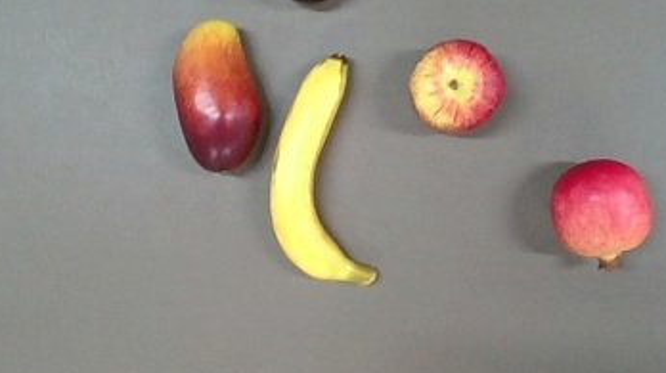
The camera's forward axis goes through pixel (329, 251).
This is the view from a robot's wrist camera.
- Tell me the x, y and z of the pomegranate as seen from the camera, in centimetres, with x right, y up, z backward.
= (20.4, 3.1, -55.4)
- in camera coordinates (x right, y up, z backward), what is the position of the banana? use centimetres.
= (-2.0, 1.1, -61.2)
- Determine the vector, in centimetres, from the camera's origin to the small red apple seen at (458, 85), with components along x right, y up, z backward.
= (9.7, 12.5, -55.7)
